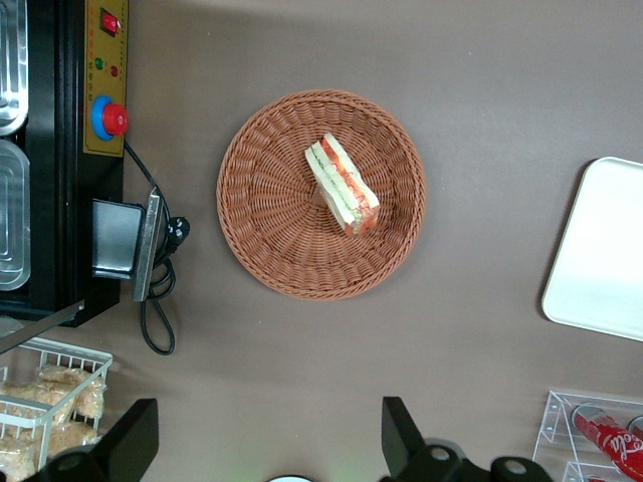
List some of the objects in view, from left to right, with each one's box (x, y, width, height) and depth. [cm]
clear plastic container: [0, 141, 31, 150]; 49.9 cm
bagged bread: [0, 382, 75, 43]; 56.7 cm
black machine: [0, 0, 128, 326]; 47.2 cm
white wire basket: [0, 337, 113, 133]; 50.1 cm
bagged bread: [18, 421, 80, 40]; 59.2 cm
bagged bread: [38, 365, 67, 54]; 60.2 cm
round wicker basket: [217, 90, 209, 210]; 58.1 cm
wrapped sandwich: [304, 134, 76, 101]; 50.5 cm
clear plastic bin: [532, 392, 111, 90]; 65.2 cm
white tray: [543, 158, 100, 182]; 60.9 cm
red soda can: [572, 405, 71, 77]; 55.4 cm

